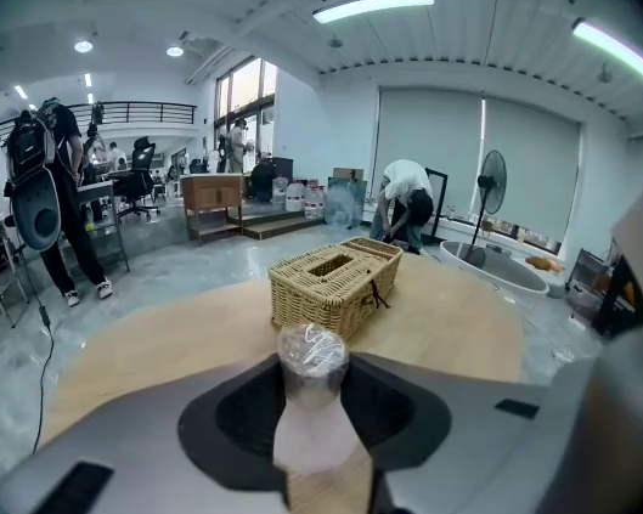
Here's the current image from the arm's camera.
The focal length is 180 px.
Point (293, 303) lies at roughly 0.25 meters from the camera.
The z-distance from the camera to point (227, 232) is 2.43 meters.
The actual distance between point (227, 232) and point (272, 188) is close to 1.48 meters.
